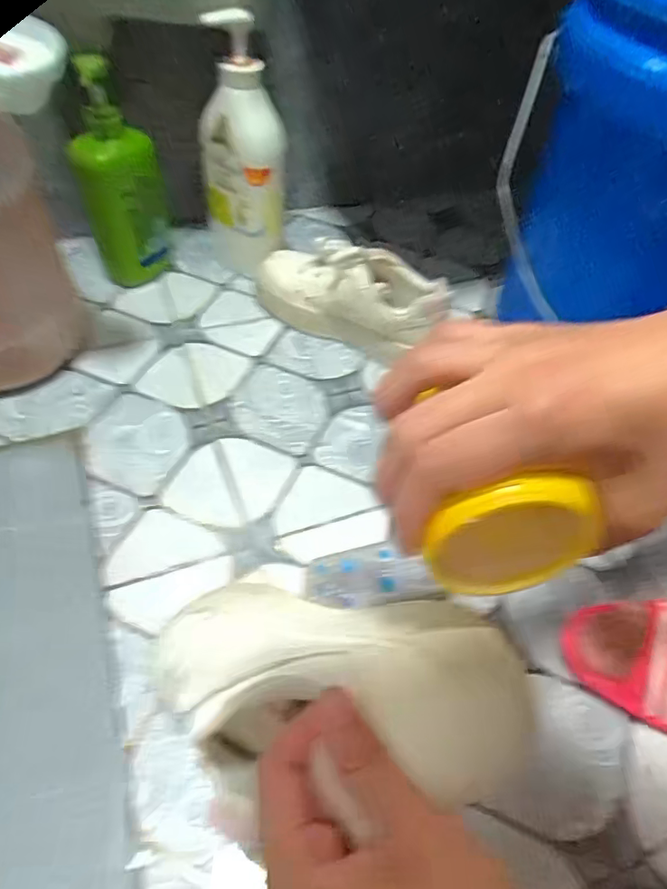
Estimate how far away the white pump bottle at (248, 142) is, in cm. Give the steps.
Endpoints: (241, 8), (241, 274)
Real size ~ 31.6 cm
Apparent size = 274 - 8 = 266 px
Focal length ~ 540 px
Distance from the camera = focal length * real size / apparent size = 540 * 31.6 / 266 = 64.2 cm
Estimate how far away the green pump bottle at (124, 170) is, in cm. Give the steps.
Endpoints: (76, 53), (152, 282)
Real size ~ 28.0 cm
Apparent size = sqrt((152 - 76)**2 + (282 - 53)**2) = 241 px
Distance from the camera = focal length * real size / apparent size = 540 * 28.0 / 241 = 62.7 cm
